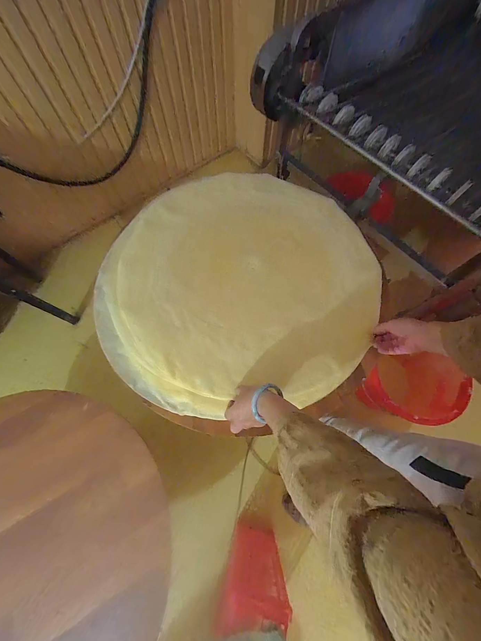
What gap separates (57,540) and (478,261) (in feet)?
4.600

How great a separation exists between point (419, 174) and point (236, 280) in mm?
701

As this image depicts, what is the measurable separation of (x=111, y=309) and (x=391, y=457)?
76.0cm

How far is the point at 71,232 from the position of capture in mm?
1479

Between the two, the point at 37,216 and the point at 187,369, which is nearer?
the point at 187,369

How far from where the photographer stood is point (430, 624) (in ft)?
0.462

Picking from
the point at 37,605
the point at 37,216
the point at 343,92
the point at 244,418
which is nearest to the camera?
the point at 244,418

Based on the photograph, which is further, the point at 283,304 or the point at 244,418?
the point at 283,304

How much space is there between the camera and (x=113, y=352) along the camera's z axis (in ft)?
1.968

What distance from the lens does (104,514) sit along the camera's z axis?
65.0 cm

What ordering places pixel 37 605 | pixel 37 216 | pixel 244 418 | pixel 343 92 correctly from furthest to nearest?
pixel 37 216 → pixel 343 92 → pixel 37 605 → pixel 244 418

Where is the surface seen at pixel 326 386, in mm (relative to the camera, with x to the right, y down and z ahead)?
(188, 144, 549)

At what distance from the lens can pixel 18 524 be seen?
24.12 inches

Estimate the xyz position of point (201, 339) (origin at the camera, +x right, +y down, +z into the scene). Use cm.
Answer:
(-9.1, 4.4, 59.5)

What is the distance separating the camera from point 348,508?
0.211 meters

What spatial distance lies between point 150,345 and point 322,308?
0.437m

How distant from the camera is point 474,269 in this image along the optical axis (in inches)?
30.70

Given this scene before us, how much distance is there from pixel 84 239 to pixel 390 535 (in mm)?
1828

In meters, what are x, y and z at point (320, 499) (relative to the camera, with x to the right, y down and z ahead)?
(0.078, 0.173, 0.245)

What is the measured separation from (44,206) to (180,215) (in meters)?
1.095

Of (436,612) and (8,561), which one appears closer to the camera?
(436,612)

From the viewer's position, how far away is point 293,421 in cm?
35.4

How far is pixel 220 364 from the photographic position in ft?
1.872
